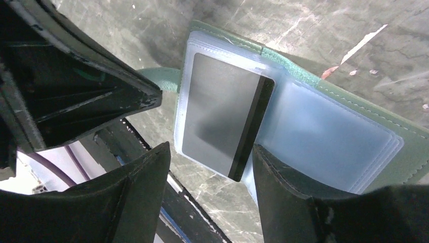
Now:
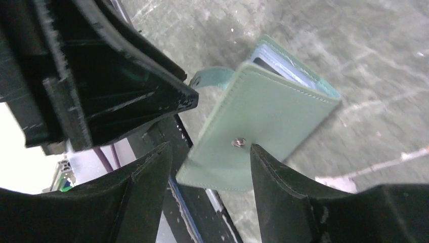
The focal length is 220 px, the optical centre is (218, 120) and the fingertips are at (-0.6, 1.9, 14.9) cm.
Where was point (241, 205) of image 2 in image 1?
[195, 180]
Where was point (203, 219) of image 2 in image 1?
[170, 204]
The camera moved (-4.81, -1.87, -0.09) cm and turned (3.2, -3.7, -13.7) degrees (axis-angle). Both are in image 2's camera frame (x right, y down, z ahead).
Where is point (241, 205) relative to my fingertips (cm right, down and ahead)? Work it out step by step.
In image 1: (195, 180)
Lens distortion: small
Corrected for the turn = (195, 180) rotated by (-3.2, 3.7, 13.7) degrees = (194, 187)
Shift in x = 194 - 241 = -47 px
Pixels from centre = 194 - 218 = -24 px
Depth = (focal length * move right - pixels from centre * move ahead) / shift = (220 * (-4.81) - (-24) * (-0.09)) / (-47) = (-1058.2 - 2.16) / (-47) = -1060.36 / (-47) = 22.6 cm
Right of the camera = (x - centre x) * depth / focal length = (241 - 218) * 22.6 / 220 = 2.4 cm
Down from the camera = (y - centre y) * depth / focal length = (205 - 120) * 22.6 / 220 = 8.7 cm
From the fingertips = (right, down, depth) - fingertips = (2.4, 8.7, 22.6) - (-0.6, 1.9, 14.9) = (3.0, 6.8, 7.7) cm
Between the fingers? no
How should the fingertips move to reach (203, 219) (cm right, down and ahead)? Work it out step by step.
In image 1: (170, 204)
Lens distortion: small
Corrected for the turn = (170, 204) rotated by (-3.2, 3.7, 13.7) degrees = (164, 205)
Shift in x = 164 - 203 = -39 px
Pixels from centre = 164 - 218 = -54 px
Depth = (focal length * move right - pixels from centre * move ahead) / shift = (220 * (-4.81) - (-54) * (-0.09)) / (-39) = (-1058.2 - 4.86) / (-39) = -1063.06 / (-39) = 27.3 cm
Right of the camera: about -1.8 cm
Down from the camera: about 12.4 cm
From the fingertips = (right, down, depth) - fingertips = (-1.8, 12.4, 27.3) - (-0.6, 1.9, 14.9) = (-1.2, 10.5, 12.4) cm
Between the fingers? no
